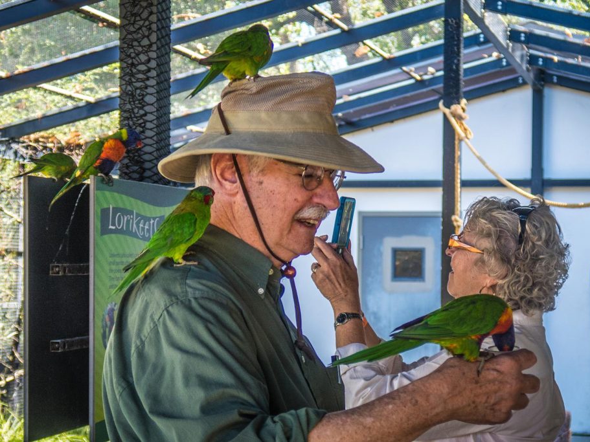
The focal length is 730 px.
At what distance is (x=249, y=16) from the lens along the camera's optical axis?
451 centimetres

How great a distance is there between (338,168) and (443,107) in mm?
3097

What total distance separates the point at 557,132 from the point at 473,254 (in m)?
6.02

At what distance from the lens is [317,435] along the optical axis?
3.67 feet

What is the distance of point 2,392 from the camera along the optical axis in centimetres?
556

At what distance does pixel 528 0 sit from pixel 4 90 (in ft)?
12.2

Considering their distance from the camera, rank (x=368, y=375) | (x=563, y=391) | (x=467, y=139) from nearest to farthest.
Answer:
(x=368, y=375) < (x=467, y=139) < (x=563, y=391)

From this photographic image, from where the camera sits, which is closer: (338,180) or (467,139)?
(338,180)

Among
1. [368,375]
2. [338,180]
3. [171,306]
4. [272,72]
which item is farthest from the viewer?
[272,72]

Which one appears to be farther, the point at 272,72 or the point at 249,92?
the point at 272,72

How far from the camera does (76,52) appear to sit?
463 centimetres

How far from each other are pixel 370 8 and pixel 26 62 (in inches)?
93.1

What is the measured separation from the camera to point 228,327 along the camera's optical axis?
1.22 m

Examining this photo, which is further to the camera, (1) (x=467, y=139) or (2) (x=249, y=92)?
(1) (x=467, y=139)

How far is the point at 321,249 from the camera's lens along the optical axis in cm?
223

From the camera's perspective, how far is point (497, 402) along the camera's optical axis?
1200mm

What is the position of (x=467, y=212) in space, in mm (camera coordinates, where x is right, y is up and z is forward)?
(640, 31, 2703)

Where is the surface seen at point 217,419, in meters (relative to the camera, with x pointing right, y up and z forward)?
(-0.11, -0.30, 1.08)

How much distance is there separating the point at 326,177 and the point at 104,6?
2932 mm

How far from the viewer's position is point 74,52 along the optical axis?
463 cm

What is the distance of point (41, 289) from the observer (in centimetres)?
208

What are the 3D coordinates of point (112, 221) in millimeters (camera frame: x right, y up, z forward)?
(-563, -2, 2238)

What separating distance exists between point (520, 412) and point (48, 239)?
1507 millimetres
